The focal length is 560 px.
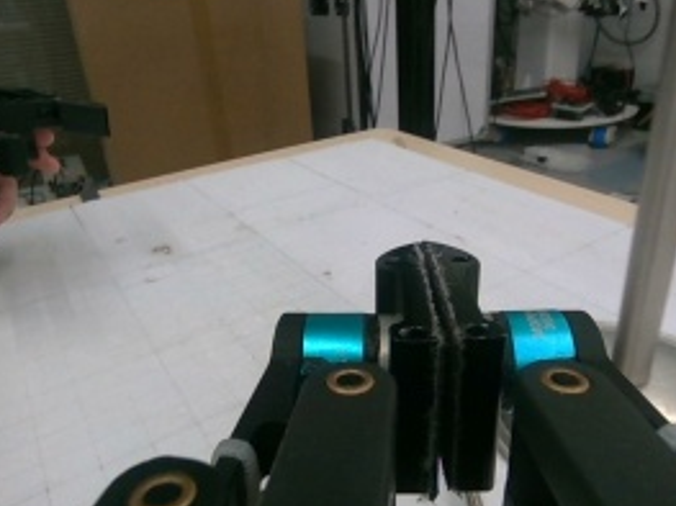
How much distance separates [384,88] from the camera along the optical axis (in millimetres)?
1702

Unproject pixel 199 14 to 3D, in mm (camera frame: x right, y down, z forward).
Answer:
(-456, -791, 1895)

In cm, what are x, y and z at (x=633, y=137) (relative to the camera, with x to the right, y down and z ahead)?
(155.5, -60.9, 287.5)

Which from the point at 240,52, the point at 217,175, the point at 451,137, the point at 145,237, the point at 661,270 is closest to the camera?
the point at 661,270

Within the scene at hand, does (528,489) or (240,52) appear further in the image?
(240,52)

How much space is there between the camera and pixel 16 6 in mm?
2257

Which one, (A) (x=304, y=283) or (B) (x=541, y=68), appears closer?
(A) (x=304, y=283)

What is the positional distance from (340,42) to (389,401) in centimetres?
230.5

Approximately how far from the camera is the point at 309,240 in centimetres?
48.0

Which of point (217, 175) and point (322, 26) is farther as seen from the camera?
point (322, 26)

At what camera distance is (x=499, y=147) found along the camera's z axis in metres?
2.895

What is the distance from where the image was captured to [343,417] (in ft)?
0.199

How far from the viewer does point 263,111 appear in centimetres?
210.6

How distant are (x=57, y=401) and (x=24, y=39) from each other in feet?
8.060

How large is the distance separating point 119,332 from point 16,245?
22.4 cm

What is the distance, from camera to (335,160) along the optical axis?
2.249ft

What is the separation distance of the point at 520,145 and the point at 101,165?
201.8 centimetres

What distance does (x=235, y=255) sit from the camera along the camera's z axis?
0.468m

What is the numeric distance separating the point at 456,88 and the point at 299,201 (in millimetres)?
2009

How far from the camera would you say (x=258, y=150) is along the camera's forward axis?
84.75 inches

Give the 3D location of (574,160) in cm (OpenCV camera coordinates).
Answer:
(112.7, -44.1, 261.9)

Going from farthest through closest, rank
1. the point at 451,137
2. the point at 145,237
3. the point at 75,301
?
1. the point at 451,137
2. the point at 145,237
3. the point at 75,301

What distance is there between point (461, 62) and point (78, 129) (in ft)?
7.230
